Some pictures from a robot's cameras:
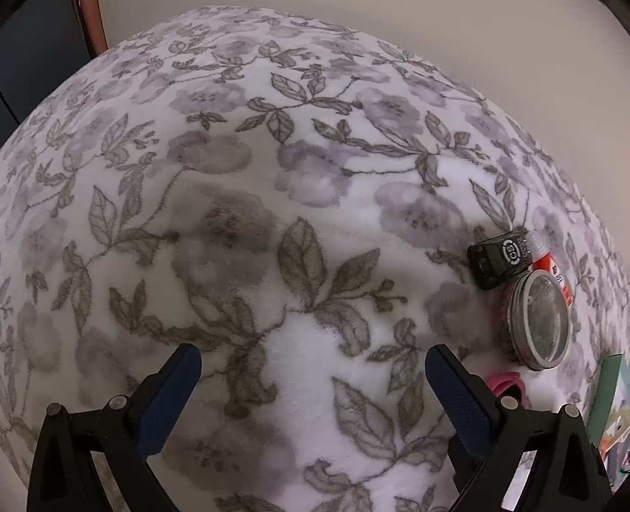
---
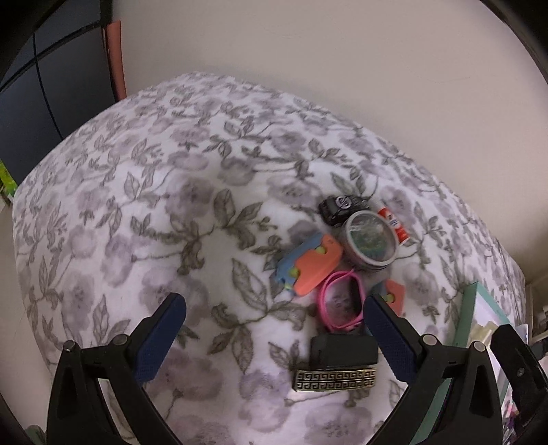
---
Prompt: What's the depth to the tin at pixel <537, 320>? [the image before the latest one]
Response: 128 mm

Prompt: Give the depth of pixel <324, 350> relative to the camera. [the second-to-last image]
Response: 131 mm

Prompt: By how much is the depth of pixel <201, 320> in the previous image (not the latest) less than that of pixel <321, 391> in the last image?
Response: 25 mm

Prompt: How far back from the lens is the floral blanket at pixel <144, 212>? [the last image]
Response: 224 mm

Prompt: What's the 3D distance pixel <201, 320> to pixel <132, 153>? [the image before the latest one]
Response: 150 mm

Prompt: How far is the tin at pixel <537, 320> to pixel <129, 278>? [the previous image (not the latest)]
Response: 263 mm

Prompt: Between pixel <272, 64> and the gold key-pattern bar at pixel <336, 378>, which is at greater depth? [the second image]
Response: pixel <272, 64>

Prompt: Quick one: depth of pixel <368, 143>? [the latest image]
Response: 359 mm

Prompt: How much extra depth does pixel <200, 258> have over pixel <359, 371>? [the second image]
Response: 55 mm

